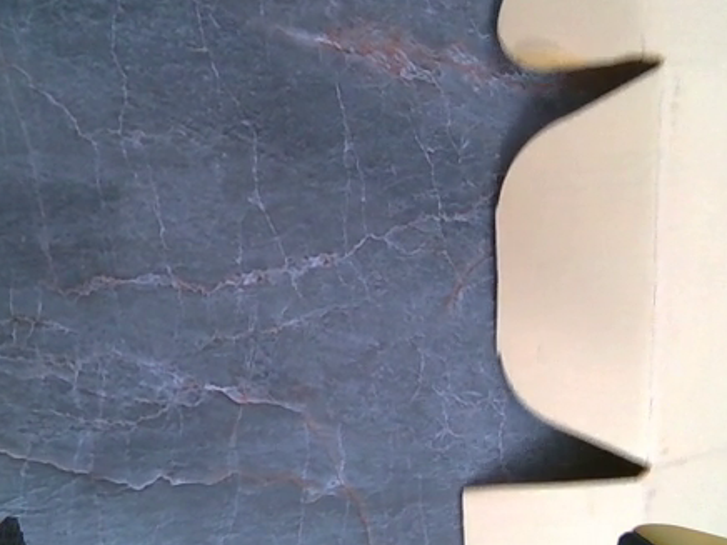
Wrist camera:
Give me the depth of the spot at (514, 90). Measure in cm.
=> 17.0 cm.
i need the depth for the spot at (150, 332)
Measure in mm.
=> 133 mm.
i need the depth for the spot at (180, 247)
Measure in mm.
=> 135 mm.
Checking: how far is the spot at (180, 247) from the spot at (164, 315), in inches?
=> 0.6 in.
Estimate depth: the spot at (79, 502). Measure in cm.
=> 12.9 cm.
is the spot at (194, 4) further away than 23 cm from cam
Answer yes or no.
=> No.
